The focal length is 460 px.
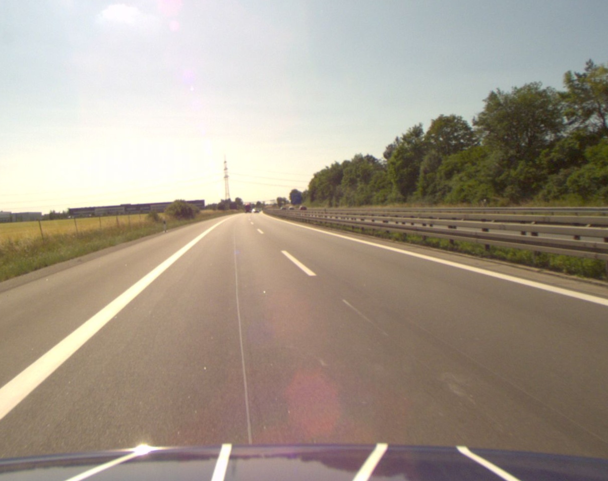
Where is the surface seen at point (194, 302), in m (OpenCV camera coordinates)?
(-2.02, 1.10, 8.09)

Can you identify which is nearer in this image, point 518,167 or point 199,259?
point 199,259

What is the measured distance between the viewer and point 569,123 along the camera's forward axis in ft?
145

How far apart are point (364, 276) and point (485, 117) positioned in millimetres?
42546

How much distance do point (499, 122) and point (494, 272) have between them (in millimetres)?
38686

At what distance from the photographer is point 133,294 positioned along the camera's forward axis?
8.84 metres

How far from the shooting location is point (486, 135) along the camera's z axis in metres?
57.1

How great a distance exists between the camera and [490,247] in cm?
1248

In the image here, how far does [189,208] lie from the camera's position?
7419cm

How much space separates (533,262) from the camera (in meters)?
11.4

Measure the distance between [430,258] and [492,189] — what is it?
37672mm

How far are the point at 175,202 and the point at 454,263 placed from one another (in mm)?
58668

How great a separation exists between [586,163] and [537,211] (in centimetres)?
950

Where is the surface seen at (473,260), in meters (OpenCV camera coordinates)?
(4.40, 0.51, 13.50)

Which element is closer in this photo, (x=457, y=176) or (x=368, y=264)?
(x=368, y=264)

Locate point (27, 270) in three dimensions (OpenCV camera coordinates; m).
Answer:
(-8.08, 0.88, 12.23)

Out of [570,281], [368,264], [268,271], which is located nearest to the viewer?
[570,281]

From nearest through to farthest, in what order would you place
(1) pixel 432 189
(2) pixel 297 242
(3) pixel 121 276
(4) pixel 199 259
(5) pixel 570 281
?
1. (5) pixel 570 281
2. (3) pixel 121 276
3. (4) pixel 199 259
4. (2) pixel 297 242
5. (1) pixel 432 189

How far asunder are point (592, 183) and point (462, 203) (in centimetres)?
1814

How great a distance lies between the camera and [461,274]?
11.4m

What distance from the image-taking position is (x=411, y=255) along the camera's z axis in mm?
15374

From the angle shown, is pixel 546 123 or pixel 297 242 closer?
pixel 297 242

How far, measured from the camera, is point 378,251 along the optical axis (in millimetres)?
16922
